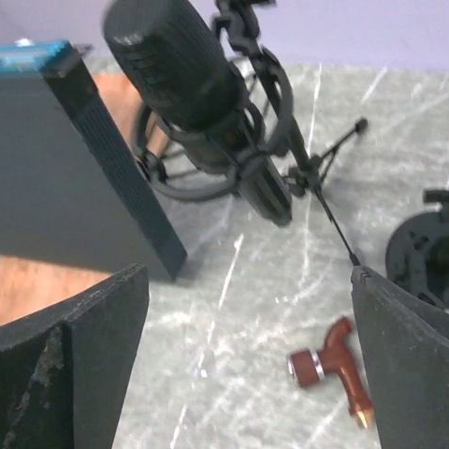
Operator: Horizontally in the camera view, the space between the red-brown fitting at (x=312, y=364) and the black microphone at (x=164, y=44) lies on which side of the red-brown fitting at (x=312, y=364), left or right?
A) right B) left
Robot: B
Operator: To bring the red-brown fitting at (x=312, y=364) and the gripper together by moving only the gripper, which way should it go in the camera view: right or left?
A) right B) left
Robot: A
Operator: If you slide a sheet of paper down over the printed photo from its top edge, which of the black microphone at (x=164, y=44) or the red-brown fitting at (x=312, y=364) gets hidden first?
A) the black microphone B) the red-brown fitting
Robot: A
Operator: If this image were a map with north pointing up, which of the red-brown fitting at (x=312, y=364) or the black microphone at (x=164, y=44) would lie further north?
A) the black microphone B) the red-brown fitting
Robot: A
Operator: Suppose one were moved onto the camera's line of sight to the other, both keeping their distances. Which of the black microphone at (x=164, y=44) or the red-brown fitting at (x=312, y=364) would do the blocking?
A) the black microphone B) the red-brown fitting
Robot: A
